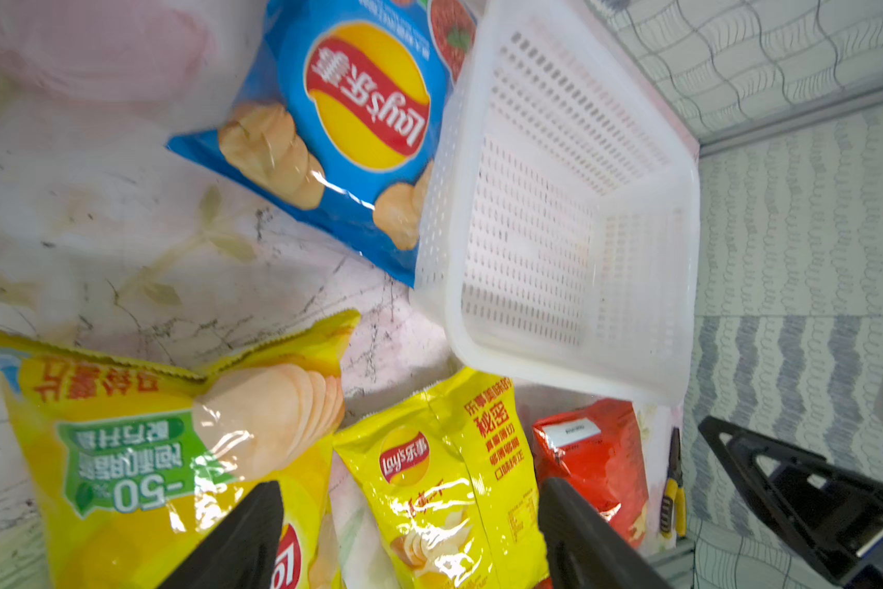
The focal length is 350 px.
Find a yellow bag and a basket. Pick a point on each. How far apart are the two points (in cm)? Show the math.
Yellow bag: at (436, 459), depth ~ 26.2 cm
Basket: at (557, 279), depth ~ 42.2 cm
Offset in the image plane ~ 20.8 cm
Depth offset = 42.2 - 26.2 = 16.0 cm
Straight-line distance = sqrt(offset in the image plane**2 + depth offset**2) = sqrt(20.8**2 + 16.0**2) = 26.2 cm
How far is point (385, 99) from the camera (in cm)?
21.6
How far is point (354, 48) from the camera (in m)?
0.20
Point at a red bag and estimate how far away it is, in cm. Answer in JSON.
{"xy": [588, 439], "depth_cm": 35.0}
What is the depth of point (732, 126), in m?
0.69
